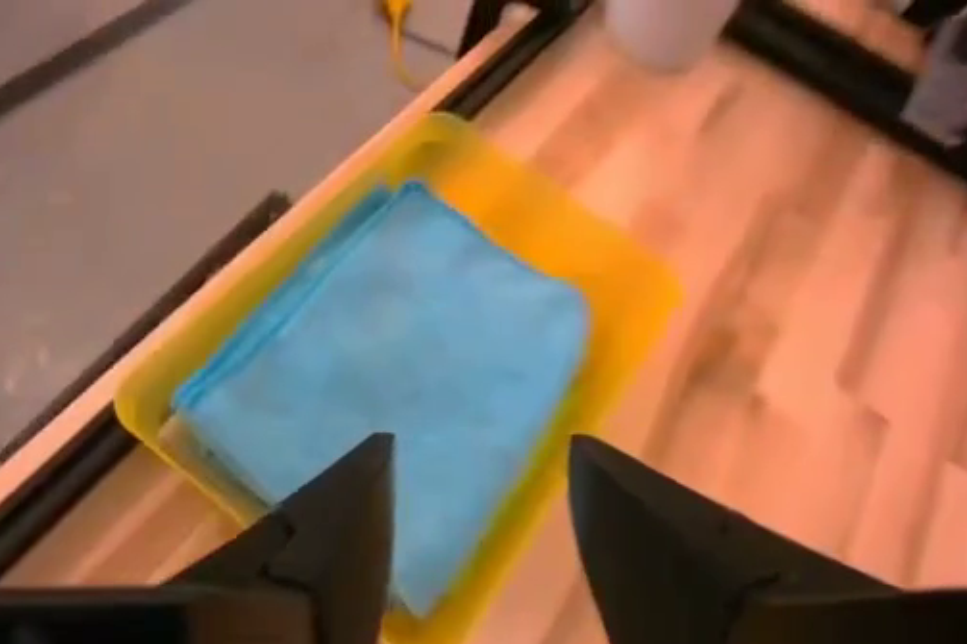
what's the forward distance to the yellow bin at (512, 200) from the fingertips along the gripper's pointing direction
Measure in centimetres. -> 34.5 centimetres
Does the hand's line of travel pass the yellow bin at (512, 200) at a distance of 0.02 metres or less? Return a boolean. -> false
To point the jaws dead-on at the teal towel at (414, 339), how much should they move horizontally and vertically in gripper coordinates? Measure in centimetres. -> left: 1.7 centimetres, down: 4.7 centimetres
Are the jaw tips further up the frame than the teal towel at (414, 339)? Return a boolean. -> false
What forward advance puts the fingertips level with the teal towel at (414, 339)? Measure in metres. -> 0.205 metres
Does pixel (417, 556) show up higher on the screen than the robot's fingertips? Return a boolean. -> false
